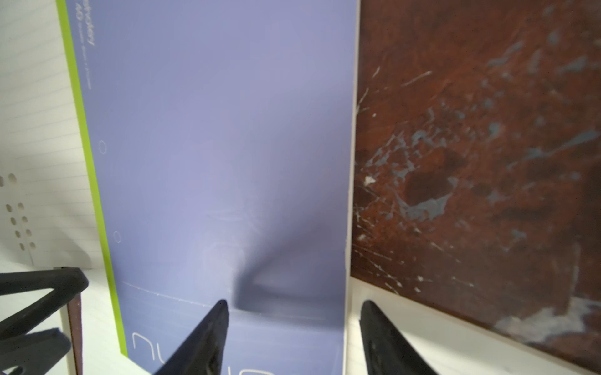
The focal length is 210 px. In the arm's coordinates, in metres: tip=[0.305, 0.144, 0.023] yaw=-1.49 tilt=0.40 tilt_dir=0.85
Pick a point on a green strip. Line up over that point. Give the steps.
Green strip: at (120, 326)
Spot straight below the gripper: (301, 294)
Gap right in the picture ≈ -0.134 m
Gap up in the picture ≈ -0.051 m
Picture right, in the arm's axes = (cos(yaw), sin(yaw)) = (cos(-1.49), sin(-1.49)) = (0.081, -0.997)
Picture up, in the arm's axes = (-sin(yaw), cos(yaw)) = (0.997, 0.081)
Move = gap right × picture right + gap up × picture up = -0.134 × (0.081, -0.997) + (-0.051) × (0.997, 0.081) = (-0.062, 0.129) m
New position = tip + move = (0.305, 0.144) + (-0.062, 0.129) = (0.243, 0.273) m
Length of the move = √((-0.062)² + 0.129²) = 0.143 m
Lined up already (within 0.02 m)? 0.143 ≥ 0.02, so no
